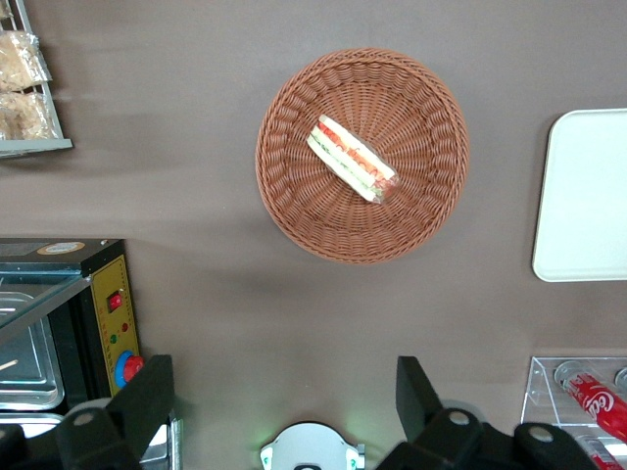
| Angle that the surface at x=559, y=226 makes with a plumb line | 89 degrees |
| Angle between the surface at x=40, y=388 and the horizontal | 24 degrees |
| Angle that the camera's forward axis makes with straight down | 16 degrees |
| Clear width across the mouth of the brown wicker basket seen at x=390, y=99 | 276mm |
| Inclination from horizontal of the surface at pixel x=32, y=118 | 11 degrees |
